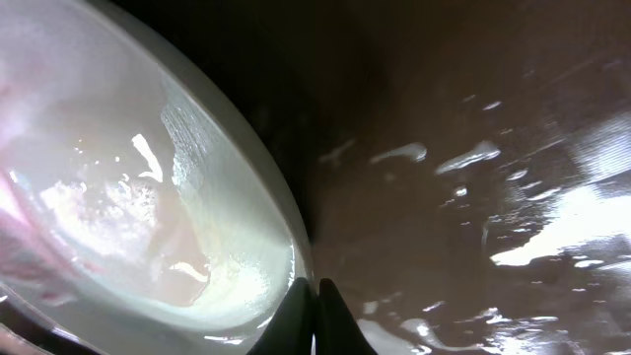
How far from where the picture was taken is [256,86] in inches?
3.32

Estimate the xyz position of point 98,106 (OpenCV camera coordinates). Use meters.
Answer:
(-0.071, -0.023, 0.104)

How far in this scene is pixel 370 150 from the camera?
0.08 m

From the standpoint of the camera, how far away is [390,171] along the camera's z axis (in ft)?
0.28

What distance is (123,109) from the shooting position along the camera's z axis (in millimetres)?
102

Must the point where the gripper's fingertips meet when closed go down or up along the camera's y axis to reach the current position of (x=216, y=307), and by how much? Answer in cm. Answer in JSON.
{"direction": "down", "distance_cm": 2.1}

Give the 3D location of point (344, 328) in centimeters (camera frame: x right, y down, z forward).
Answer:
(0.6, 3.0, 6.4)

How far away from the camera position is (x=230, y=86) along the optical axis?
87 mm

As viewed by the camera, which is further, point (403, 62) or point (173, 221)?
point (173, 221)

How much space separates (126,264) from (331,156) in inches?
4.62

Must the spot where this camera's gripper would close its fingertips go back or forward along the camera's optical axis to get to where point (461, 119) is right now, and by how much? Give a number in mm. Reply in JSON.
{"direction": "back", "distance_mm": 22}

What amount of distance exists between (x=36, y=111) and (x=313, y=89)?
0.10 meters

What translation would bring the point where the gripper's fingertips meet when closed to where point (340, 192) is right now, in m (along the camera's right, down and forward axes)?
(0.008, -0.030, -0.001)

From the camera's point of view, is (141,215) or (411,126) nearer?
(411,126)

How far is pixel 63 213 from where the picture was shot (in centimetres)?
14.2

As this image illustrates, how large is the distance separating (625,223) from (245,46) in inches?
3.90

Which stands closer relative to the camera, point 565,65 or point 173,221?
point 565,65

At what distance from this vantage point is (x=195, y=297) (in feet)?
0.45

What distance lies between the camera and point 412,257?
9.8 cm

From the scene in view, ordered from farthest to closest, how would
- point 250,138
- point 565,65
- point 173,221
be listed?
1. point 173,221
2. point 250,138
3. point 565,65

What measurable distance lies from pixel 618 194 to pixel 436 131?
0.04 m

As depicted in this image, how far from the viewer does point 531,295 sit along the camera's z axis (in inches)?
3.61

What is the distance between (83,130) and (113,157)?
13 mm

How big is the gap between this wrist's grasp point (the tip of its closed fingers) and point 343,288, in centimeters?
2.4

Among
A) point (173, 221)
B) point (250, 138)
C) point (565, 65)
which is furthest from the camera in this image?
point (173, 221)

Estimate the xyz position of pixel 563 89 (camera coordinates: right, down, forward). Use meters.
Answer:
(0.050, -0.017, 0.064)
